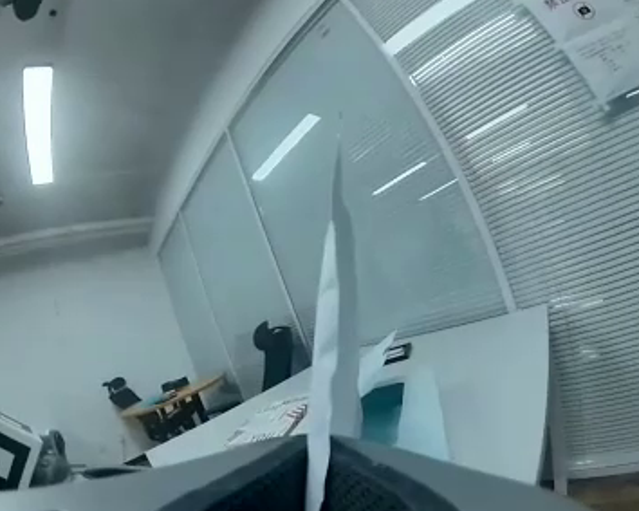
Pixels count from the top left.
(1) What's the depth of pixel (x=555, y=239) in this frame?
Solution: 0.7 metres
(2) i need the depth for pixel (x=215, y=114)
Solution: 1.9 metres
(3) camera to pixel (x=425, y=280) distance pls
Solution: 1.0 metres
